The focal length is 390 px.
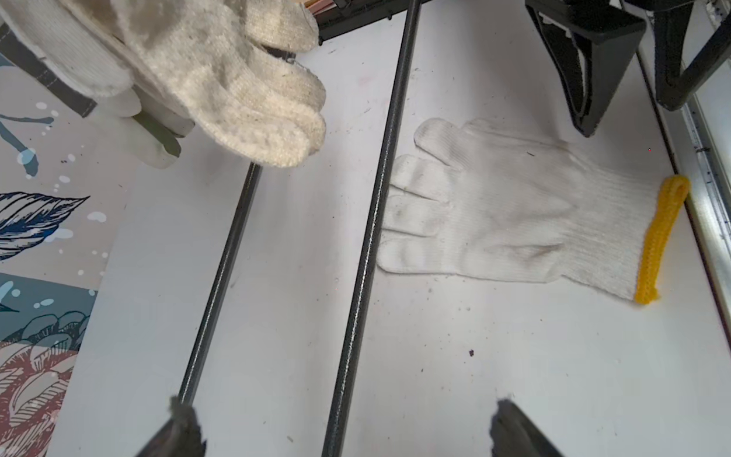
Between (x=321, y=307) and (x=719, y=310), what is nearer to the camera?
(x=719, y=310)

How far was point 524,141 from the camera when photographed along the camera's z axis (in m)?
0.30

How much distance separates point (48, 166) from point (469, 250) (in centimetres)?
67.7

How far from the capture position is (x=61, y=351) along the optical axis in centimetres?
58.3

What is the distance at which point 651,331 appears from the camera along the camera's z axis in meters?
0.24

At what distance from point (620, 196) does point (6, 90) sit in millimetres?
811

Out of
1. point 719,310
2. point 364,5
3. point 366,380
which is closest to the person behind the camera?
point 719,310

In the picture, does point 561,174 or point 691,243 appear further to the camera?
point 561,174

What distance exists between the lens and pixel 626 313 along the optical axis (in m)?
0.24

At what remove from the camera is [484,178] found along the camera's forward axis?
311mm

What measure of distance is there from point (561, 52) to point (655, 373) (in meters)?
0.17

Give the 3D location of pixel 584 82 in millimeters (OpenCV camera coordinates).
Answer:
(122, -78, 224)

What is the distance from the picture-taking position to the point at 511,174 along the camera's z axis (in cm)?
30.0

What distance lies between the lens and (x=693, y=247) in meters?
0.24

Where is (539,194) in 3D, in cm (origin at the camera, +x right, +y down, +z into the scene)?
(12.2, -2.4, 28.5)

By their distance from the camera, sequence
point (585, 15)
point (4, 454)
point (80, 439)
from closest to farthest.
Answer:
point (585, 15), point (80, 439), point (4, 454)

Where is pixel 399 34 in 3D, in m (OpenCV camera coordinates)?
(0.037, -0.202, 0.425)

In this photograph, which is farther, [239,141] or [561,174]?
[561,174]

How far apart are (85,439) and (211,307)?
24.6cm

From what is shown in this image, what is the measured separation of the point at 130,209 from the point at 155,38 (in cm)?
54.1

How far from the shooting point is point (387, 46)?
1.404 feet

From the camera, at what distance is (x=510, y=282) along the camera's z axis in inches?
11.11

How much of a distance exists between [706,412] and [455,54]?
302mm
